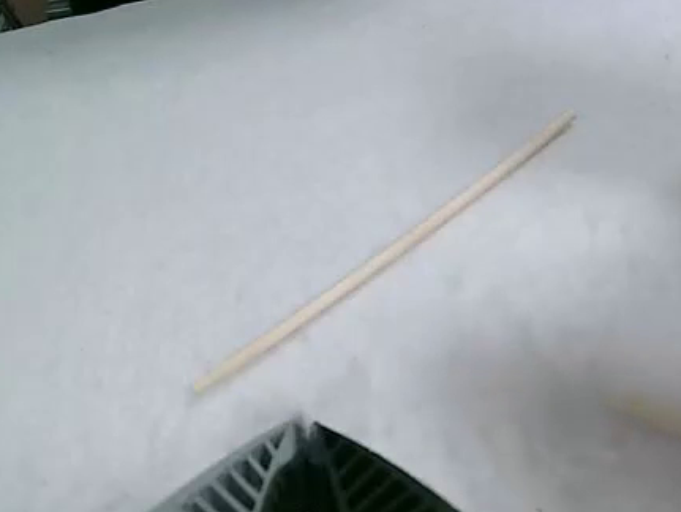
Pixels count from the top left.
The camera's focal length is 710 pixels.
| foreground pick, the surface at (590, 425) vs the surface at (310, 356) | the surface at (590, 425) |
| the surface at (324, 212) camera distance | 30 centimetres |
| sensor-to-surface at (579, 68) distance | 32 centimetres |
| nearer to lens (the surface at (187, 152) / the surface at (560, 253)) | the surface at (560, 253) |
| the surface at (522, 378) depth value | 23 centimetres |
